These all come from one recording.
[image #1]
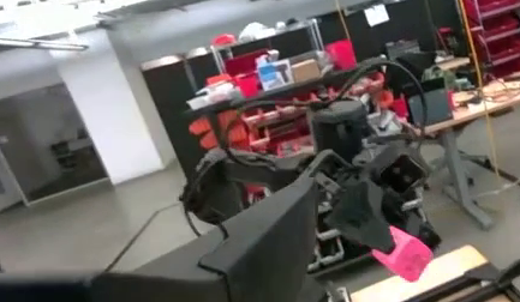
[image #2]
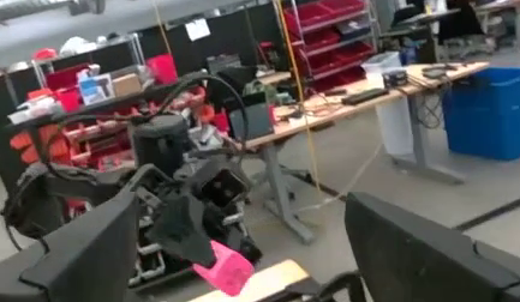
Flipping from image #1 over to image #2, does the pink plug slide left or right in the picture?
Left.
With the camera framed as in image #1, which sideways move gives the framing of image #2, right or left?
Right.
